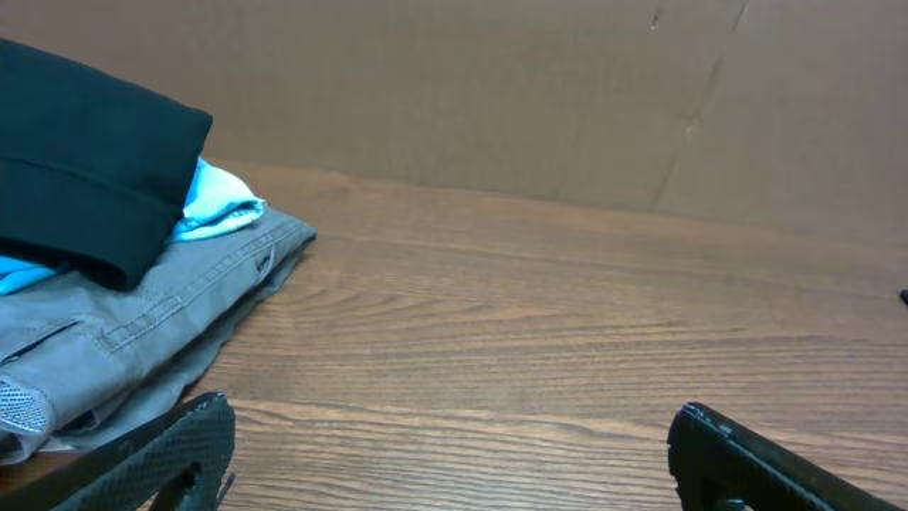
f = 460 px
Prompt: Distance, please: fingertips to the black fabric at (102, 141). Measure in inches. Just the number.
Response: 12.1

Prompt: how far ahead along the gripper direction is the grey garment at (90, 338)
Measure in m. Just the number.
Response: 0.104

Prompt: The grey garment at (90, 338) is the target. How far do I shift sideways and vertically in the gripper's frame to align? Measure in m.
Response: left 0.171 / down 0.056

